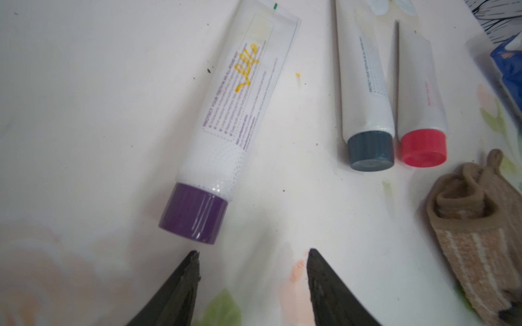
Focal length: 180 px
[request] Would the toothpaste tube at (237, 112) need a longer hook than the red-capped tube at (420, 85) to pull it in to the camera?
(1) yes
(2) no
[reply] 2
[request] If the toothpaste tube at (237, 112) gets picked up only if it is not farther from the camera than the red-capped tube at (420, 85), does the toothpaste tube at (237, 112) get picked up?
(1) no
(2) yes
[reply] 2
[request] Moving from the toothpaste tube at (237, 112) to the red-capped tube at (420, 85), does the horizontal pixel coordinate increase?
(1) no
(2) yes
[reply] 2
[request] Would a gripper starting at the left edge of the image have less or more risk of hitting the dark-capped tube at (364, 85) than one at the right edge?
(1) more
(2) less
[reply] 2
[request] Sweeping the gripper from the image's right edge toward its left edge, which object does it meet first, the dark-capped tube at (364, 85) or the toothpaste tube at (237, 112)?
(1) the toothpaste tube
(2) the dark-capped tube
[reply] 2
